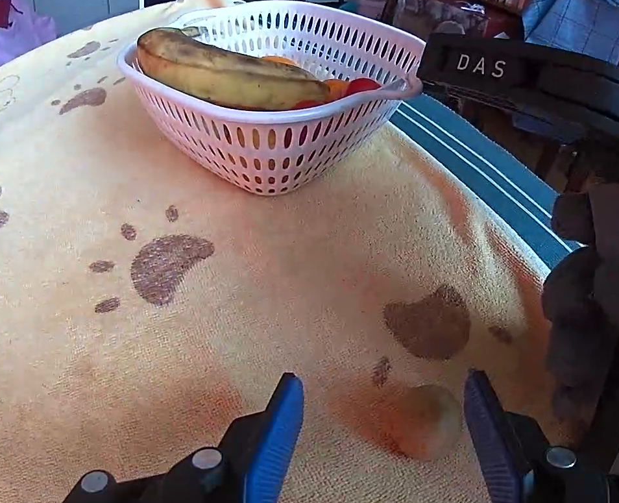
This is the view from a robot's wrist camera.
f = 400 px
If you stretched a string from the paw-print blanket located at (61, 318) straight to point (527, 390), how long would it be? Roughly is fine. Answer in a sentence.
My estimate is 22 cm.

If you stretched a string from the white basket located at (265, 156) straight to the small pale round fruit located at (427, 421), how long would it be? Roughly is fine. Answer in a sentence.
My estimate is 13 cm.

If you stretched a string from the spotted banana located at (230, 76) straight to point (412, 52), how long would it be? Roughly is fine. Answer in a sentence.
My estimate is 13 cm.

